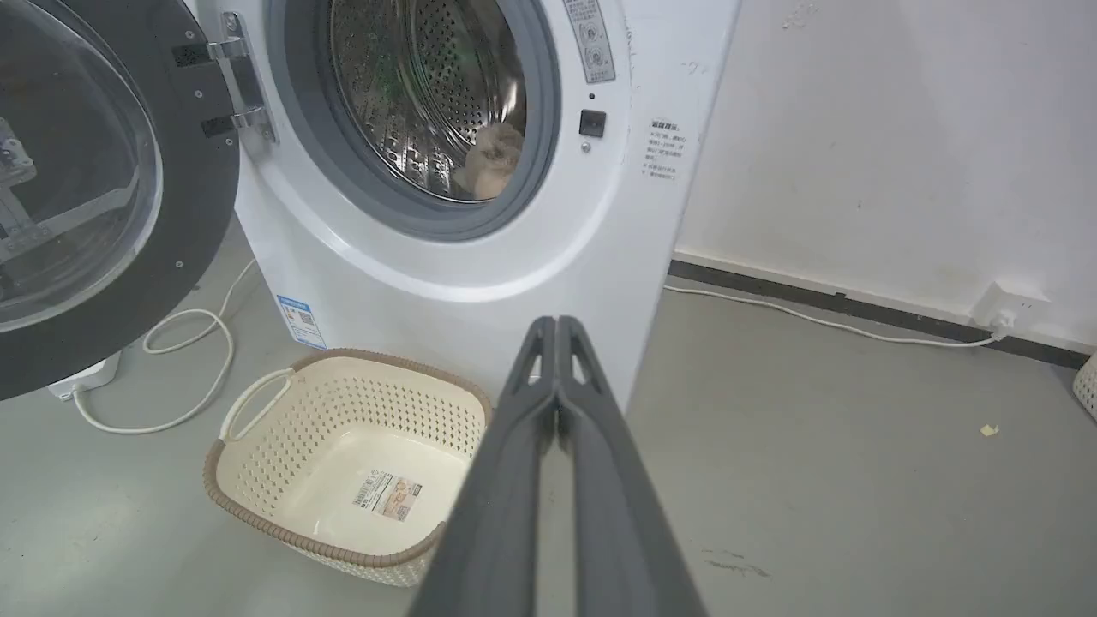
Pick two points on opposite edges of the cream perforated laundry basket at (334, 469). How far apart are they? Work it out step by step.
Physical size ~ 25.8 cm
Opposite edges: (300, 552), (382, 354)
Size in pixels = sqrt((382 - 300)**2 + (552 - 354)**2) = 214 px
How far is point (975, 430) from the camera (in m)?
0.702
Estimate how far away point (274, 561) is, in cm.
51.5
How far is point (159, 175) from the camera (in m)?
0.372
